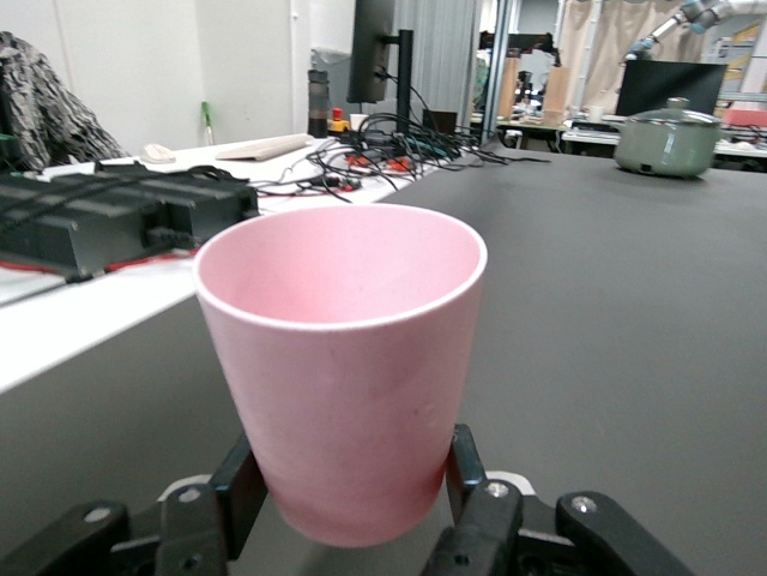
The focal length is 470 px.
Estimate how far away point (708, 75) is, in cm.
255.2
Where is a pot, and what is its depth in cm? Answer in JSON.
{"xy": [669, 141], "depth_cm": 118.7}
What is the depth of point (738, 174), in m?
1.360
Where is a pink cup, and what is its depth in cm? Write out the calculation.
Location: (339, 311)
Edges: (297, 529), (349, 206)
Size in the image = √((349 - 297)² + (529 - 206)²) = 327 px
Actual size ≈ 9.8 cm
Depth = focal length · actual size / size in the image = 470 · 9.8 / 327 = 14.1 cm
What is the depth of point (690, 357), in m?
0.363
